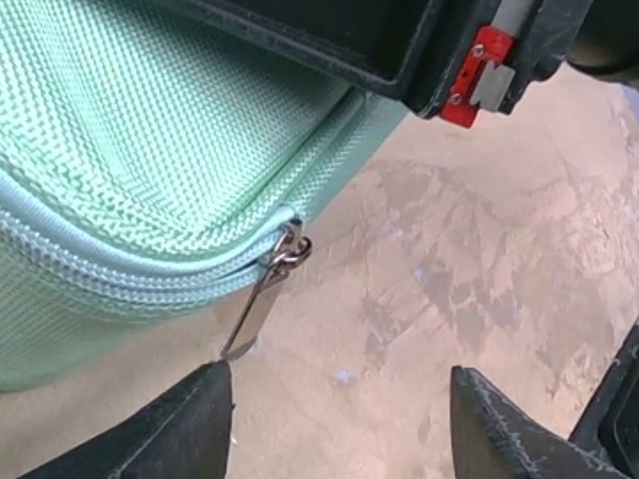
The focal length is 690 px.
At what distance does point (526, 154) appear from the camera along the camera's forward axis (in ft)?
1.459

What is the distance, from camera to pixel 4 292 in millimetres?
122

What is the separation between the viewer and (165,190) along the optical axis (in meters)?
0.126

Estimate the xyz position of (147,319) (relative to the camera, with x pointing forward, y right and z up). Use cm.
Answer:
(12.9, -3.1, -1.5)

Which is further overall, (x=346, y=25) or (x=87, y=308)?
(x=346, y=25)

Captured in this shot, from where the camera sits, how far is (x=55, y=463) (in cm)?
9.5

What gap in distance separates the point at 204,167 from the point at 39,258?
3.6 centimetres

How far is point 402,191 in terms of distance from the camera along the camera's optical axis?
0.330 meters

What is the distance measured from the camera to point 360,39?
0.142 meters

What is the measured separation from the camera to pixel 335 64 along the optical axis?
0.442ft

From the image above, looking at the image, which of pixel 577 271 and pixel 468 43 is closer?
pixel 468 43

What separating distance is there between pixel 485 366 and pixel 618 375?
0.145 metres

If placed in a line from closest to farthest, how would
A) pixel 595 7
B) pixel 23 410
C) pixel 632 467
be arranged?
1. pixel 595 7
2. pixel 23 410
3. pixel 632 467

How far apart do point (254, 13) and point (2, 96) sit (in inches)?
2.02

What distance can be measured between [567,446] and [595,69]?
109 mm

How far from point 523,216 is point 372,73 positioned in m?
0.296

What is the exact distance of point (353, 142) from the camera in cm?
17.2

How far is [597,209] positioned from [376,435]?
1.044 ft

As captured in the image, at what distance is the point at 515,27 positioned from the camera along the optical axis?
0.426ft

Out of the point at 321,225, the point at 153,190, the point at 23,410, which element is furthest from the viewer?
the point at 321,225

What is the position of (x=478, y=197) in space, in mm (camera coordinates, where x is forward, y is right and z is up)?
(382, 89, 24)

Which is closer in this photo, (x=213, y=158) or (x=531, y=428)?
(x=531, y=428)

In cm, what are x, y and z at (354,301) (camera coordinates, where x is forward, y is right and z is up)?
(28.0, 1.5, -2.5)
